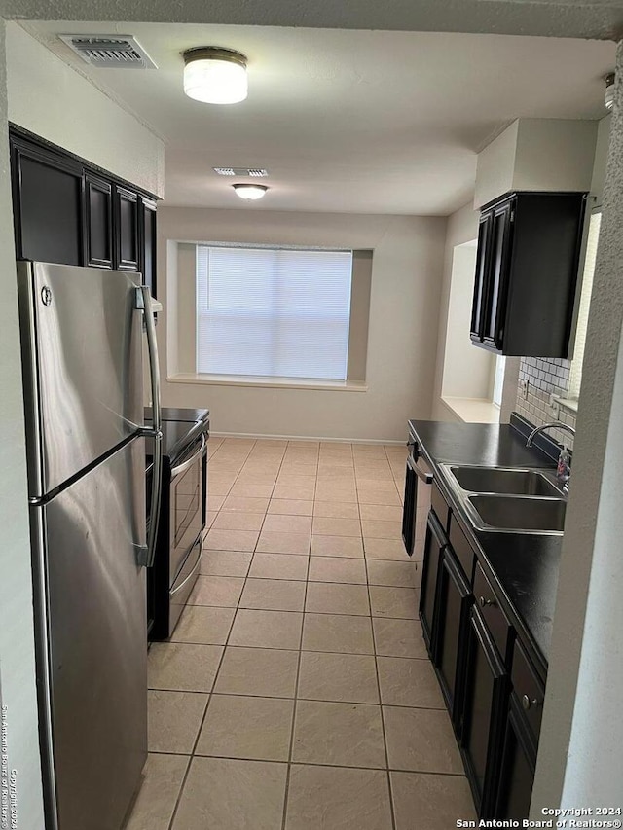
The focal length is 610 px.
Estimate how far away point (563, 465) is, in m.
2.680
